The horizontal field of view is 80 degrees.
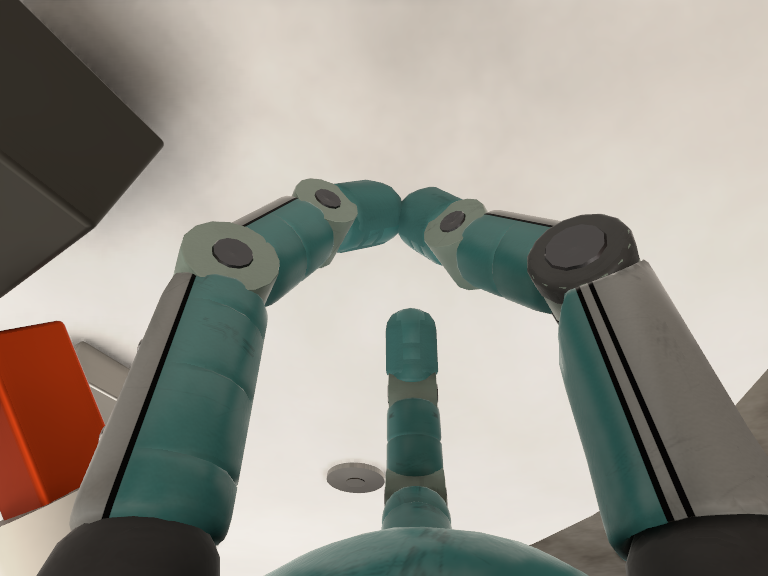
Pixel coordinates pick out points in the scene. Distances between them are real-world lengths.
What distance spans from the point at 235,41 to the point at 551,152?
0.123 meters

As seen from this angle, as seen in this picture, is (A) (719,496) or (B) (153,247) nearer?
(A) (719,496)

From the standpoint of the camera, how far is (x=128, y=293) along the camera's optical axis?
0.783ft

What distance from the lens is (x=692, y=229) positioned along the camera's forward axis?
0.662 ft

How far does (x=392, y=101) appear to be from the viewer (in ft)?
0.548

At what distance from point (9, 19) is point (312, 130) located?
0.091m

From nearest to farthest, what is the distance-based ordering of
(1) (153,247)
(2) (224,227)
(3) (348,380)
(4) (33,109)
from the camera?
1. (2) (224,227)
2. (4) (33,109)
3. (1) (153,247)
4. (3) (348,380)

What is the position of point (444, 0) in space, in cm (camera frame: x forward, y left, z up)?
(14.5, -1.9, 9.2)

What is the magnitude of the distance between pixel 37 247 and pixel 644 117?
7.97 inches

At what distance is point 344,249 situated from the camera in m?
0.118

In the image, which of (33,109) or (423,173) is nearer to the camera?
(33,109)

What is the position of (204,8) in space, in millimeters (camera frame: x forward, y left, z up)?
(148, 59, 91)

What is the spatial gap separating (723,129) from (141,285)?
0.268 meters

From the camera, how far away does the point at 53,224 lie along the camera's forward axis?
0.117m

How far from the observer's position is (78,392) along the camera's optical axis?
0.131 meters

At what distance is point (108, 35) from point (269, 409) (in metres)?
0.231

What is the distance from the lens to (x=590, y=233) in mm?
79

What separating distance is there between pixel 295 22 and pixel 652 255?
18.2 centimetres

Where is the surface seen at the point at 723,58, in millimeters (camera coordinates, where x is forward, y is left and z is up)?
(154, -115, 78)

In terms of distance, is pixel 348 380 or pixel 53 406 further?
pixel 348 380

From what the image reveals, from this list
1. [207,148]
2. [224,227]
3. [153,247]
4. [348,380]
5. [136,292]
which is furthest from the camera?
[348,380]

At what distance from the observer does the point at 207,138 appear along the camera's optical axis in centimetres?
17.9

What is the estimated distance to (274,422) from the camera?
0.323 metres
